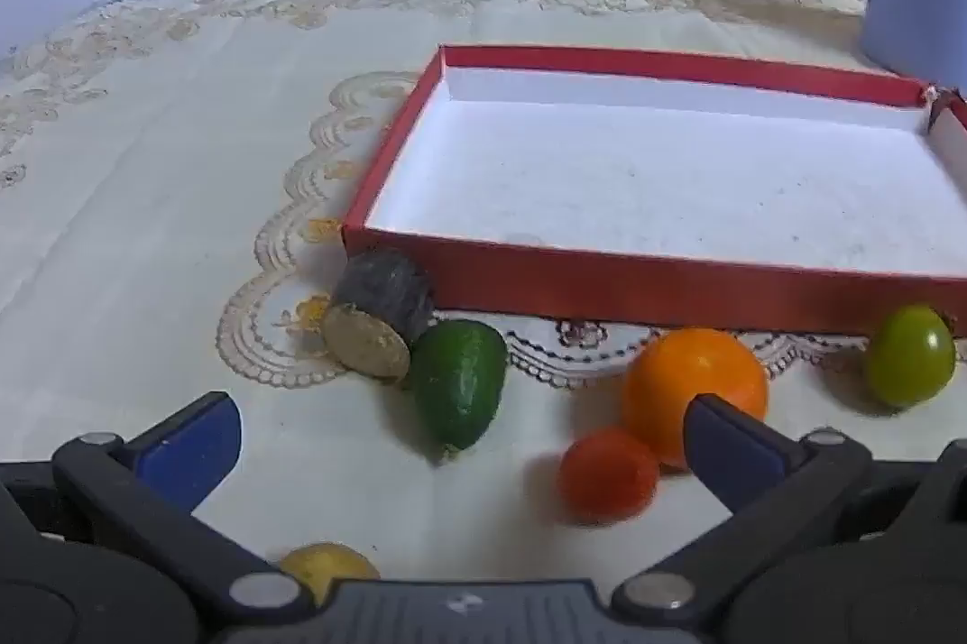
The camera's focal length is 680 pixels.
<question>Seen from the wrist camera, is moving the small cucumber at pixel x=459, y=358 toward the blue kettle a move to the right or to the left?</question>
<answer>Right.</answer>
<question>in the image, relative to the yellow fruit at pixel x=313, y=565, is the small cucumber left or right?</question>
<answer>Right.</answer>
<question>relative to the small cucumber, is the yellow fruit at pixel x=313, y=565 down or up in the photo</question>
<answer>Down.</answer>
<question>Imagine someone sliding the blue kettle over to the red tray at pixel x=564, y=183. Right or left, in the image?</question>
<answer>Left.</answer>
<question>does moving the yellow fruit at pixel x=313, y=565 to the blue kettle mean bringing it closer to the camera or farther from the camera?</question>
<answer>Farther.</answer>
